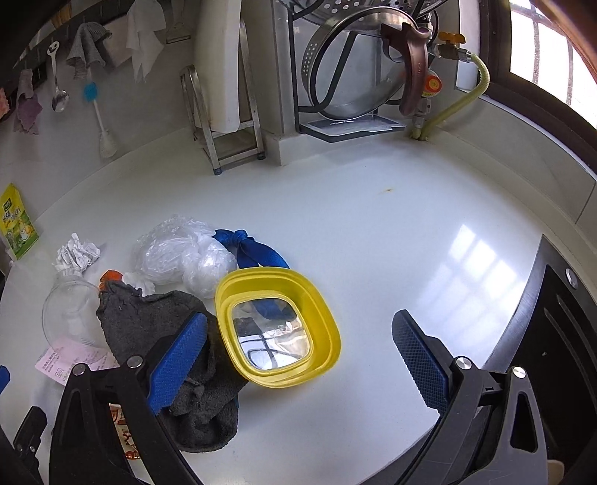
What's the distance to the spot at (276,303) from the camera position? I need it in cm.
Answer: about 13.5 cm
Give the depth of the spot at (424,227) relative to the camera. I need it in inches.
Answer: about 8.4 in
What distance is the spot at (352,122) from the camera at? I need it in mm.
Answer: about 286 mm
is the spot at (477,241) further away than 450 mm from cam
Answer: no
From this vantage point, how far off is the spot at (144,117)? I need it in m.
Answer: about 0.331 m
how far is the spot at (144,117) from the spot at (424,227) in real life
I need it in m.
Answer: about 0.533 m
